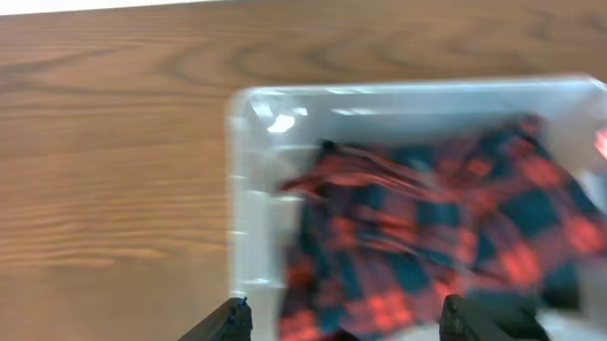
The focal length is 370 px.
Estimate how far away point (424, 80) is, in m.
0.52
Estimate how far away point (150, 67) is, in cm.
50.1
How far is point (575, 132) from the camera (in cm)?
41.4
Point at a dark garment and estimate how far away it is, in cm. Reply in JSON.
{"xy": [458, 216], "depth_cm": 35.3}
